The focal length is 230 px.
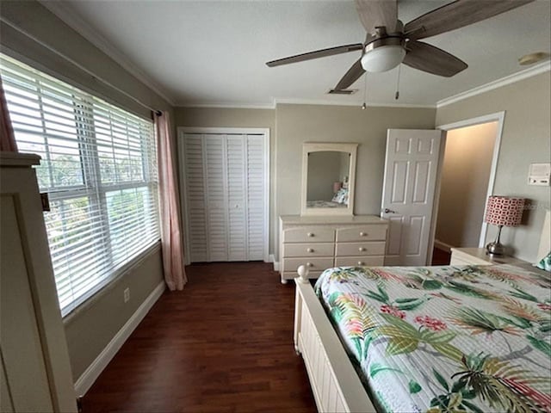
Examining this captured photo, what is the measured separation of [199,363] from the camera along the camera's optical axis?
5.81 feet

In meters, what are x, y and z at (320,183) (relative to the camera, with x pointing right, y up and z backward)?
(0.65, 0.33, -3.28)

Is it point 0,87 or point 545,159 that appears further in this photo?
point 545,159

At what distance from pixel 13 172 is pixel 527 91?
358 centimetres

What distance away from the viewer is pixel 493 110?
8.02 feet

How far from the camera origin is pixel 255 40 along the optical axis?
5.38ft

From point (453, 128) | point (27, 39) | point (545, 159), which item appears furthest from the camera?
point (453, 128)

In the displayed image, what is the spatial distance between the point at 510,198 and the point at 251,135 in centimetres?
302

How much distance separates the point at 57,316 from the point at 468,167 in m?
5.21

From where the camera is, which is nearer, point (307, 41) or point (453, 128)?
point (307, 41)

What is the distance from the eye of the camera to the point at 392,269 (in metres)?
1.69

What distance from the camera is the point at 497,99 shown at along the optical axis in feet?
7.88

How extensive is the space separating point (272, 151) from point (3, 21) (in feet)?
8.75

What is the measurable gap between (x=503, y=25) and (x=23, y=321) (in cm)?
278

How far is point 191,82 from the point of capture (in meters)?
2.46

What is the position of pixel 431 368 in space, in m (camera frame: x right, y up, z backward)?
(0.56, -0.58, -0.82)

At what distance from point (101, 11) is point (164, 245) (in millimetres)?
2116

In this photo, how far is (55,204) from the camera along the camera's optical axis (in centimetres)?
132

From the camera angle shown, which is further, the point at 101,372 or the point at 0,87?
the point at 101,372

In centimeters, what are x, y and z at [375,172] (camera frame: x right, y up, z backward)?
(146, 49, -331)

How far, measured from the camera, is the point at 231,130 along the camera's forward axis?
10.9 ft

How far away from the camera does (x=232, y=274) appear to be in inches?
128

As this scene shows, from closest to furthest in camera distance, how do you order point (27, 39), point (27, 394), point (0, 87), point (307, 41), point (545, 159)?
point (27, 394), point (0, 87), point (27, 39), point (307, 41), point (545, 159)
